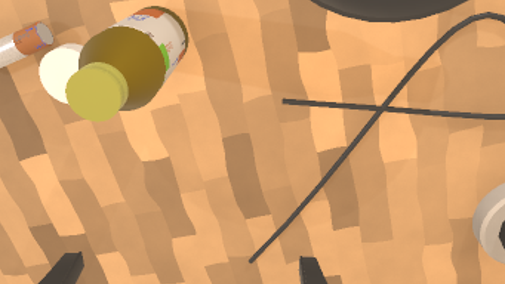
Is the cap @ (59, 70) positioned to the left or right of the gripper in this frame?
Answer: left
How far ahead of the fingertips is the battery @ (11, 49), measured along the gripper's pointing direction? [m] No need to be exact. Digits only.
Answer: 0.21
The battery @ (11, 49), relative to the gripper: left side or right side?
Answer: left
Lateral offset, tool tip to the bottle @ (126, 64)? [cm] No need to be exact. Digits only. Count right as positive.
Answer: -5
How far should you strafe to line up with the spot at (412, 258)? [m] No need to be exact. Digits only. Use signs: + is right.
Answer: 0.19
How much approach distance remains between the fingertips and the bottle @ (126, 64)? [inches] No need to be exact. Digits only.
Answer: 4
